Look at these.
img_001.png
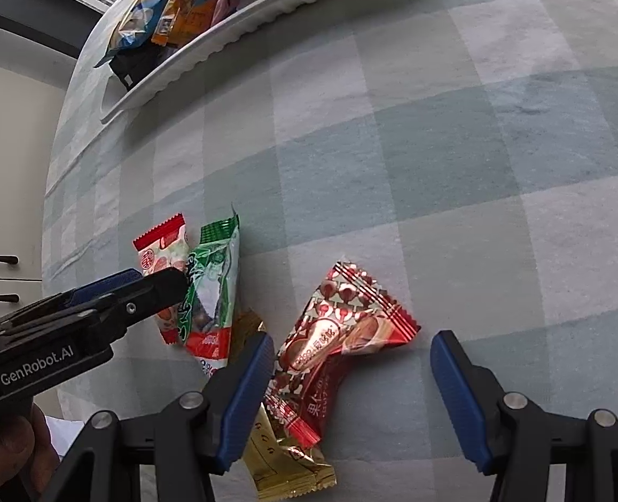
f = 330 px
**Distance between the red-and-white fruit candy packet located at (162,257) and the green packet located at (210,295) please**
56 mm.

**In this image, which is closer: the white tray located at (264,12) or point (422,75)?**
Point (422,75).

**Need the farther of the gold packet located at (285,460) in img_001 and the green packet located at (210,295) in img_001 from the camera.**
The green packet.

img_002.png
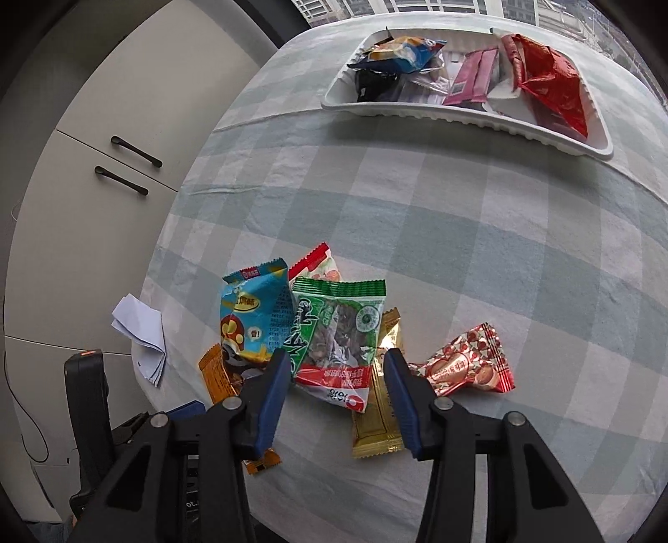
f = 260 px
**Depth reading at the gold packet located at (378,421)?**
137 mm.

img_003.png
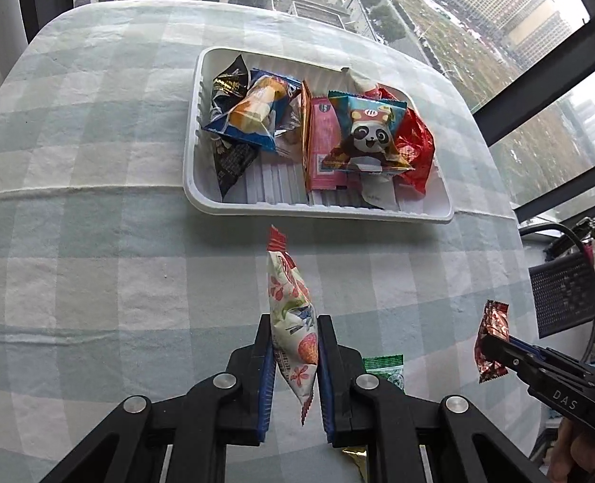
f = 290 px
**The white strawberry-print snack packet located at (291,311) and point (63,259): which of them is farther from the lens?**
Point (63,259).

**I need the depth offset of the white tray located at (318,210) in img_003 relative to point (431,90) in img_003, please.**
-225 mm.

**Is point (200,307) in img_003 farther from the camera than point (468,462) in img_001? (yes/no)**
Yes.

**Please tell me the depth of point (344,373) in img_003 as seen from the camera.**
80 mm.

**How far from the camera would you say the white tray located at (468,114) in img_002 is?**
142 mm.

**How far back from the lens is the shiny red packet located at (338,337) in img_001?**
125 mm.

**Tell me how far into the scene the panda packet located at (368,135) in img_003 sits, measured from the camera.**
233 mm.

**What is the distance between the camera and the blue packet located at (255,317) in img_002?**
178 mm.

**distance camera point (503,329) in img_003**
207 mm.

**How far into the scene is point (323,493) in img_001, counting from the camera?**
139 mm.

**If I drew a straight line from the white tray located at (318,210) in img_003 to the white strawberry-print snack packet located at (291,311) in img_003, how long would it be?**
139 mm.

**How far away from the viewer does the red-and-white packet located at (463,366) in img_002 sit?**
131 mm.

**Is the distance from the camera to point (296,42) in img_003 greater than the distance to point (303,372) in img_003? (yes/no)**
Yes.

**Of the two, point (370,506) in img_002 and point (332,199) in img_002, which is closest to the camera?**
Point (370,506) in img_002.

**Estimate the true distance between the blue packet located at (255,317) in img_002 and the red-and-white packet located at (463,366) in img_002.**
142 mm.

